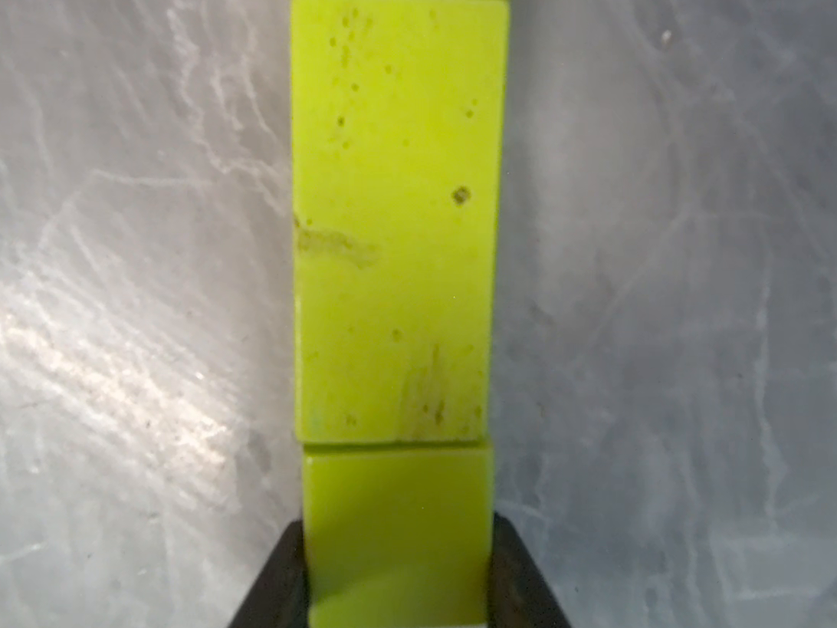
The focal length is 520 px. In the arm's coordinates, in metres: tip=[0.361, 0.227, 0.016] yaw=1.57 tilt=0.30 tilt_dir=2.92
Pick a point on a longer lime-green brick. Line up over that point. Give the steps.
Longer lime-green brick: pixel (396, 211)
Where the gripper would land: (403, 547)
Error right in the image ≈ -0.003 m
Error up in the image ≈ 0.059 m
Image right, in the arm's axes = (cos(yaw), sin(yaw)) = (cos(1.57), sin(1.57)) = (0.001, 1.000)
Image up, in the arm's axes = (-sin(yaw), cos(yaw)) = (-1.000, 0.001)
Move = error right × image right + error up × image up = -0.003 × (0.001, 1.000) + 0.059 × (-1.000, 0.001) = (-0.059, -0.003) m
Target = tip + move = (0.361, 0.227) + (-0.059, -0.003) = (0.302, 0.224) m
Distance to move = √((-0.059)² + (-0.003)²) = 0.059 m
Lined up to begin with (within 0.02 m)? 0.059 ≥ 0.02, so no
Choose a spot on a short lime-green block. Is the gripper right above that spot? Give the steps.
Short lime-green block: pixel (396, 503)
Where the gripper would land: (403, 547)
Error right in the image ≈ -0.002 m
Error up in the image ≈ 0.016 m
Image right, in the arm's axes = (cos(yaw), sin(yaw)) = (cos(1.57), sin(1.57)) = (0.001, 1.000)
Image up, in the arm's axes = (-sin(yaw), cos(yaw)) = (-1.000, 0.001)
Move = error right × image right + error up × image up = -0.002 × (0.001, 1.000) + 0.016 × (-1.000, 0.001) = (-0.016, -0.002) m
Target = tip + move = (0.361, 0.227) + (-0.016, -0.002) = (0.345, 0.225) m
Distance to move = √((-0.016)² + (-0.002)²) = 0.016 m
Lined up (within 0.02 m)? 0.016 < 0.02, so yes
